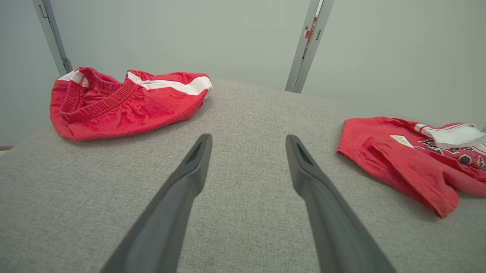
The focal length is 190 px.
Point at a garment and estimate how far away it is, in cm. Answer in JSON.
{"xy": [103, 108], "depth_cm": 25.3}
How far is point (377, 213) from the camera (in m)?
0.209
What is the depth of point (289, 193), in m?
0.215
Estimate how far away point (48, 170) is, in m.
0.195
